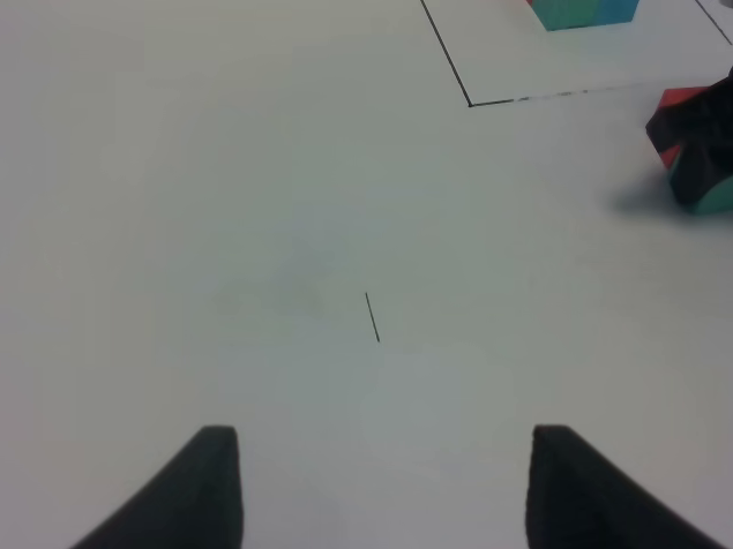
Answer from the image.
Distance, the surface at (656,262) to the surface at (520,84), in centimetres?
Just about 18.4 cm.
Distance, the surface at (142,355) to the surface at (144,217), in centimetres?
Just about 10.6 cm.
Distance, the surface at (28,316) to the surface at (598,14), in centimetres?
Just about 49.5 cm.
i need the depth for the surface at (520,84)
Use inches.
Estimated at 21.6 in.
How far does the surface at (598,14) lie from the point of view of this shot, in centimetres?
It's roughly 59.4 cm from the lens.
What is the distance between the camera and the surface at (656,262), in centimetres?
Its depth is about 44.6 cm.
